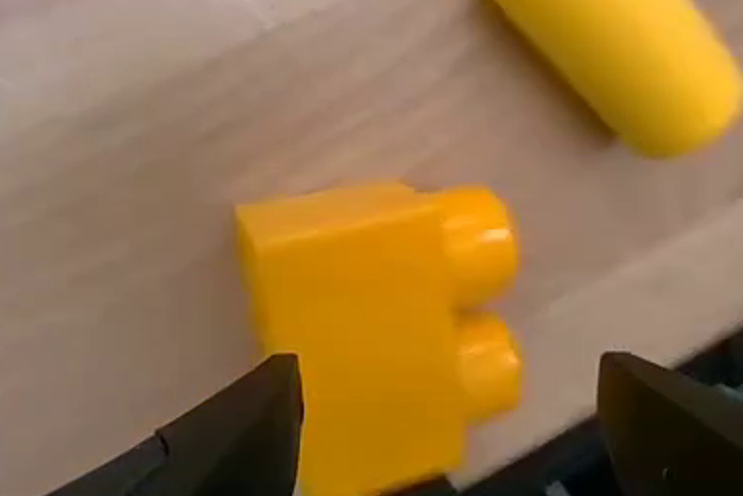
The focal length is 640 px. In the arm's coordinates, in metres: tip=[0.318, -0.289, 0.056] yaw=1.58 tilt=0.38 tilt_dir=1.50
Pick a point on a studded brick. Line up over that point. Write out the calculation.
Studded brick: pixel (377, 332)
Going straight down, the gripper lands at: (398, 335)
Gap right in the image ≈ -0.004 m
Gap up in the image ≈ 0.002 m
Image right, in the arm's axes = (cos(yaw), sin(yaw)) = (cos(1.58), sin(1.58)) = (-0.009, 1.000)
Image up, in the arm's axes = (-sin(yaw), cos(yaw)) = (-1.000, -0.009)
Move = gap right · image right + gap up · image up = -0.004 · (-0.009, 1.000) + 0.002 · (-1.000, -0.009) = (-0.002, -0.004) m
Goal = tip + move = (0.318, -0.289) + (-0.002, -0.004) = (0.316, -0.293) m
Distance to move = √((-0.002)² + (-0.004)²) = 0.004 m
Lined up before moving (within 0.02 m)? 0.004 < 0.02, so yes
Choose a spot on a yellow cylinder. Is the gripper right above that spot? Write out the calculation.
Yellow cylinder: pixel (616, 30)
Going straight down, the gripper lands at: (398, 335)
Gap right in the image ≈ 0.052 m
Gap up in the image ≈ 0.058 m
Image right, in the arm's axes = (cos(yaw), sin(yaw)) = (cos(1.58), sin(1.58)) = (-0.009, 1.000)
Image up, in the arm's axes = (-sin(yaw), cos(yaw)) = (-1.000, -0.009)
Move = gap right · image right + gap up · image up = 0.052 · (-0.009, 1.000) + 0.058 · (-1.000, -0.009) = (-0.058, 0.051) m
Goal = tip + move = (0.318, -0.289) + (-0.058, 0.051) = (0.260, -0.238) m
Distance to move = √((-0.058)² + 0.051²) = 0.077 m
Lined up (within 0.02 m)? 0.077 ≥ 0.02, so no
